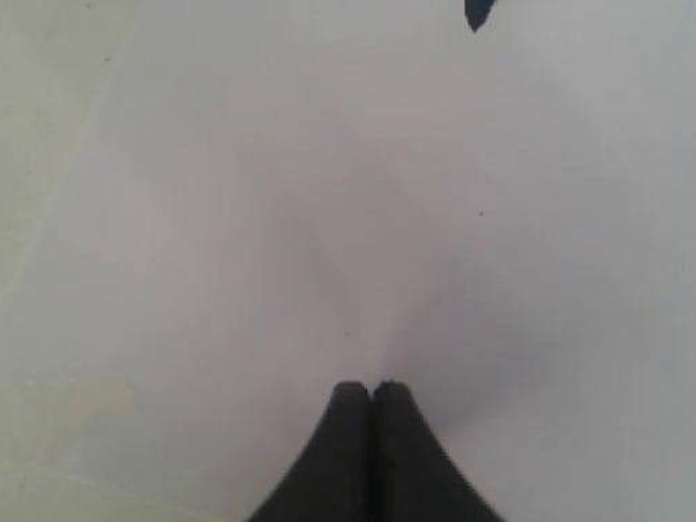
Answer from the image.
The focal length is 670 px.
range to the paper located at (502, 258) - 15.0 centimeters
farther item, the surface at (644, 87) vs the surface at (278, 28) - the surface at (644, 87)
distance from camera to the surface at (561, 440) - 14.8 centimeters
